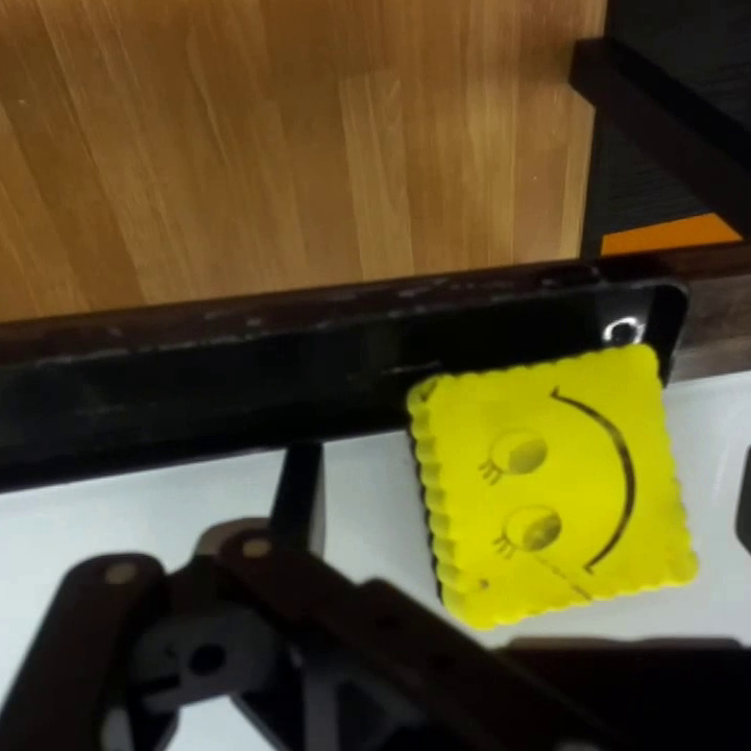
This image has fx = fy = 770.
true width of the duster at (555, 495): 5.2 centimetres
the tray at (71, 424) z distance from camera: 15.9 centimetres
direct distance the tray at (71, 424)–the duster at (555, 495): 10.1 centimetres
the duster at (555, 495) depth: 15.3 centimetres
